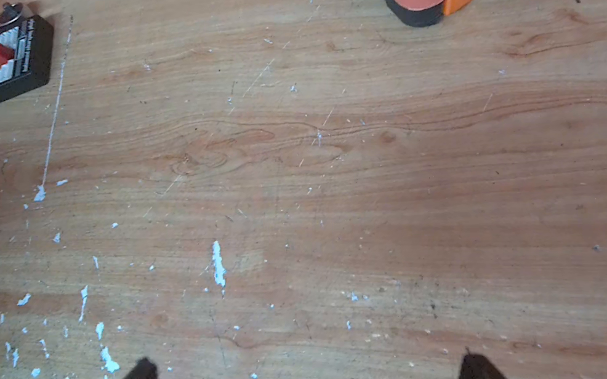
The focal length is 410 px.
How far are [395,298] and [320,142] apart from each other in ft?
0.35

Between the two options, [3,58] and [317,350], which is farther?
[3,58]

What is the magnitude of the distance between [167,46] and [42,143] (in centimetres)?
13.3

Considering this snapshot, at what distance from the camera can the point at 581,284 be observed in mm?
219

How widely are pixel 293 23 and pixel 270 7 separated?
29mm

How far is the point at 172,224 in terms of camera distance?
299 mm

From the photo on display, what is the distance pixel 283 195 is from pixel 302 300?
0.06 meters

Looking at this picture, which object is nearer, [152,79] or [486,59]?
[486,59]

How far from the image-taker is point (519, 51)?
10.37 inches

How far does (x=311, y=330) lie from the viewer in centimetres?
25.1

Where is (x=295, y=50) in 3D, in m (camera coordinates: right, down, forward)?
(-0.007, -0.103, 0.314)

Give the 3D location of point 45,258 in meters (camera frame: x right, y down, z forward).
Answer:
(-0.194, 0.047, 0.321)

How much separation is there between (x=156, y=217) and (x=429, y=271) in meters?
0.19

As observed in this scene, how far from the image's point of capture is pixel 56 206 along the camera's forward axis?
0.33 m

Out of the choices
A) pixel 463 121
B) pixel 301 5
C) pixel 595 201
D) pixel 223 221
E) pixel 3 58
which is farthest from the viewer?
pixel 3 58

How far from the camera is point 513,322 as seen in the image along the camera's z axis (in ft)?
0.73

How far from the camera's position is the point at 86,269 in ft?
1.01

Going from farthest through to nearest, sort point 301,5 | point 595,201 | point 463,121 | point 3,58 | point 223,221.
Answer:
point 3,58, point 301,5, point 223,221, point 463,121, point 595,201

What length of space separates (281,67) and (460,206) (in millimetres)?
162

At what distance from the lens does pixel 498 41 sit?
269 mm

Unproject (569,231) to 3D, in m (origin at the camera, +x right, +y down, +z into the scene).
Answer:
(0.145, 0.020, 0.227)

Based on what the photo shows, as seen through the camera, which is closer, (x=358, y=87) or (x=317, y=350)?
(x=317, y=350)

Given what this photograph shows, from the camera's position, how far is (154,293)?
28.7cm
